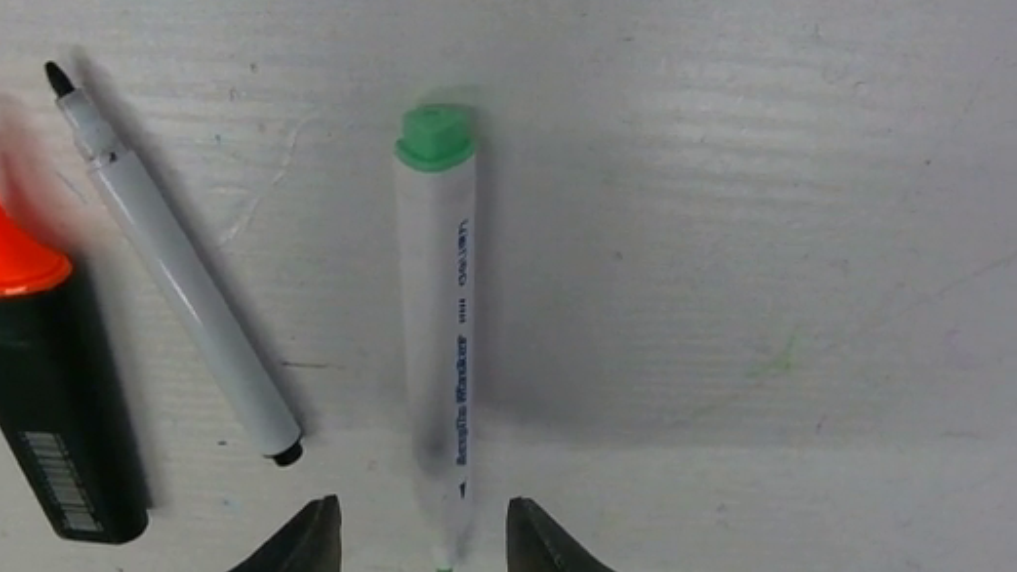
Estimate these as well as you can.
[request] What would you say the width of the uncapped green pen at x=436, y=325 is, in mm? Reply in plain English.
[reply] The uncapped green pen at x=436, y=325 measures 14 mm across.
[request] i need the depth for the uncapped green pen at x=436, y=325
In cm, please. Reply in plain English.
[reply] The uncapped green pen at x=436, y=325 has a depth from the camera of 14.3 cm.
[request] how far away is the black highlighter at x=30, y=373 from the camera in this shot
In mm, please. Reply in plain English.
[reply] The distance from the camera to the black highlighter at x=30, y=373 is 149 mm.
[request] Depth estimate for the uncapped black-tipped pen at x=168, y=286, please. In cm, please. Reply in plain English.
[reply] The uncapped black-tipped pen at x=168, y=286 lies at roughly 14.3 cm from the camera.
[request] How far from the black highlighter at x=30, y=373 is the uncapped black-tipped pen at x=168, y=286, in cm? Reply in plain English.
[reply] The Euclidean distance from the uncapped black-tipped pen at x=168, y=286 to the black highlighter at x=30, y=373 measures 3.4 cm.
